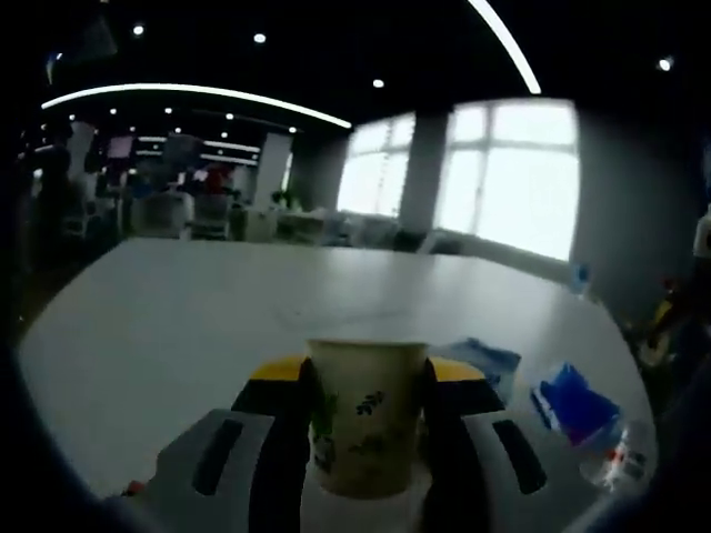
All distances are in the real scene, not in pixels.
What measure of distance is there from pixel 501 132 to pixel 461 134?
1.891 feet

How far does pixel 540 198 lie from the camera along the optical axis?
1854 mm

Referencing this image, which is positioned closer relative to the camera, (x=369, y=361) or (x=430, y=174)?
(x=369, y=361)

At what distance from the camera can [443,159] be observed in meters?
2.783

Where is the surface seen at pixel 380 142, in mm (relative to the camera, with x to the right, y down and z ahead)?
(269, -2080, 3799)

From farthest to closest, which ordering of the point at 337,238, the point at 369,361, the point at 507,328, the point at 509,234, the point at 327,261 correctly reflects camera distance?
the point at 337,238, the point at 509,234, the point at 327,261, the point at 507,328, the point at 369,361

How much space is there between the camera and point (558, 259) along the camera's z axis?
171.1cm

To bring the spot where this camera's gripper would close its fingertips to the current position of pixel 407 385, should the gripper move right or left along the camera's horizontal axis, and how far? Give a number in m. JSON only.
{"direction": "right", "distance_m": 0.020}

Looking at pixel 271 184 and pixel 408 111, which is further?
pixel 271 184

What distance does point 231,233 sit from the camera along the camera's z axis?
2657 mm

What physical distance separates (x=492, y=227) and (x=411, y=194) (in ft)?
4.295

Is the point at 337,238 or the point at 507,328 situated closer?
the point at 507,328

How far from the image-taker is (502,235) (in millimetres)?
2226

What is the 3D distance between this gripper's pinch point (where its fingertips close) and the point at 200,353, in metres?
0.202

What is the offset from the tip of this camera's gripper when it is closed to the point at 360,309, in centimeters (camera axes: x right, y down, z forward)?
(-0.6, 3.9, 30.4)

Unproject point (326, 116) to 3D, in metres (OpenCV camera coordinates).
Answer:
(-0.724, -2.673, 3.742)

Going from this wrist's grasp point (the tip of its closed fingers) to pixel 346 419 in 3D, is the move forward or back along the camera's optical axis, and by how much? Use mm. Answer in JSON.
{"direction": "back", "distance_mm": 39}

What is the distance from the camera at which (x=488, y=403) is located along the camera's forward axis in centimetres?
6.4

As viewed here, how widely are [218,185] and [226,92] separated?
2338mm

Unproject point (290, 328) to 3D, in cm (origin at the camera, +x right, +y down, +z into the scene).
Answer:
(-10.5, 9.5, 31.2)

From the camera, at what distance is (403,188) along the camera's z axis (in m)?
3.340

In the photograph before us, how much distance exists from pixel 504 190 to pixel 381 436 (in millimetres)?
2731

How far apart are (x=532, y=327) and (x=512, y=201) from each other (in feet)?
7.160

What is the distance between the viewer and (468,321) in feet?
1.478

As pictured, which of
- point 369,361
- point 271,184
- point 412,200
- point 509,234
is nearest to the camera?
point 369,361

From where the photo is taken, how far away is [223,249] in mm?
643

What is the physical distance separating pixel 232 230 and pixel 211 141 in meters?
3.216
